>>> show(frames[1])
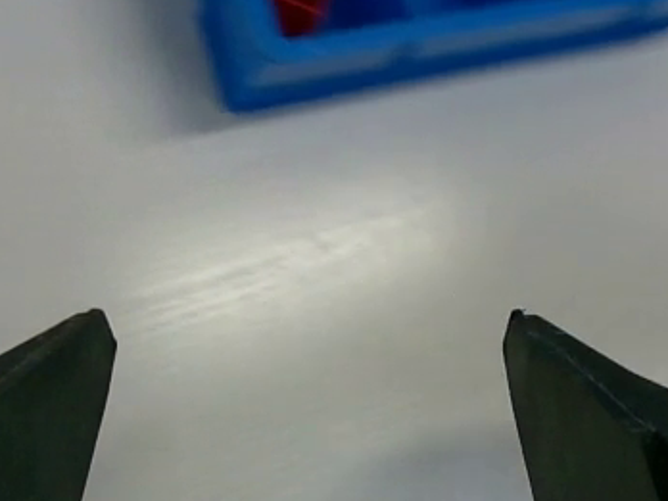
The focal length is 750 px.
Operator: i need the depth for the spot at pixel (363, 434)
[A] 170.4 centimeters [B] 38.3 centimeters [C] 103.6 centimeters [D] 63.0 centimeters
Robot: B
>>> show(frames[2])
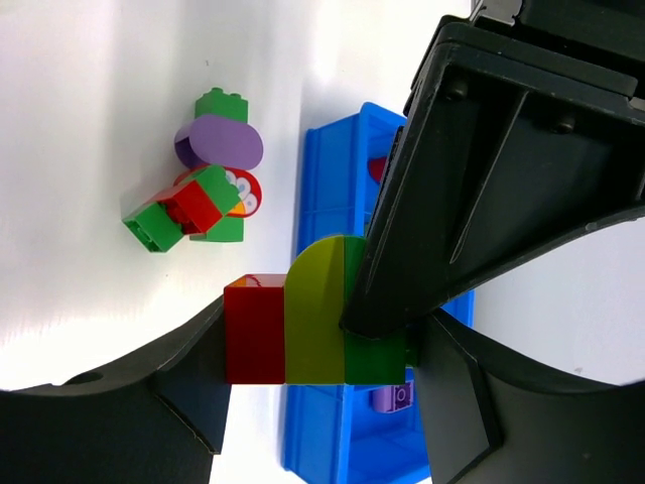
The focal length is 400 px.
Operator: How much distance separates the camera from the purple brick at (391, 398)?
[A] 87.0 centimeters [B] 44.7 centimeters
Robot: B
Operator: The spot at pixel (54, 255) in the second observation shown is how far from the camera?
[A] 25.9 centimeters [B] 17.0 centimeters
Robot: A
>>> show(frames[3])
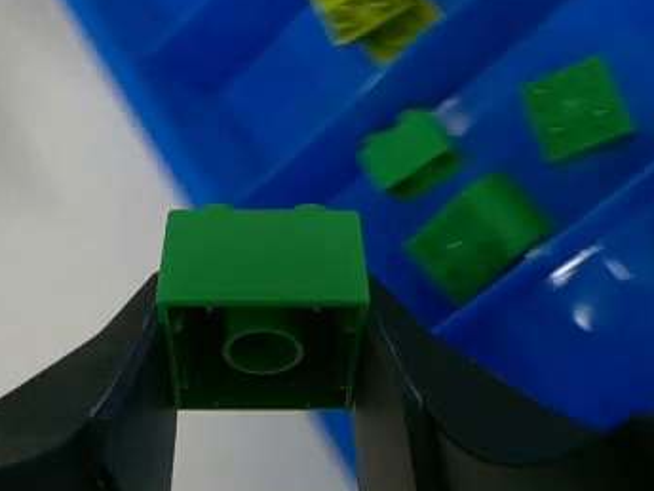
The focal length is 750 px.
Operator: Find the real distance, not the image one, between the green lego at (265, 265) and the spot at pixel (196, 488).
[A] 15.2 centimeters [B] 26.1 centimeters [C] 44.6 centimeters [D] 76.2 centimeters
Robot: B
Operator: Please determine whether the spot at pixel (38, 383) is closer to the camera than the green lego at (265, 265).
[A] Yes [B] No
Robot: A
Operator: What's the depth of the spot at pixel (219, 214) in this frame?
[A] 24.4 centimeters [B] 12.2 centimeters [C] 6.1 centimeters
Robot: B
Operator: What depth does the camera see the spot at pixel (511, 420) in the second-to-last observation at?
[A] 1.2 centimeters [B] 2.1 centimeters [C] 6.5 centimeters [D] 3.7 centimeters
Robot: C
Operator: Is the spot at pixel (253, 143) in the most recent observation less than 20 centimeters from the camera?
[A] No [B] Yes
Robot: A
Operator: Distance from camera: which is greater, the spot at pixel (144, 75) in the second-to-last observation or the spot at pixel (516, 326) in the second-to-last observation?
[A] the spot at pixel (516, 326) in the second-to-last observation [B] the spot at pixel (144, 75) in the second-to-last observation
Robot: A
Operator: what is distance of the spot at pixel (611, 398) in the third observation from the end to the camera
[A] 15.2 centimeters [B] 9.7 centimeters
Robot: B
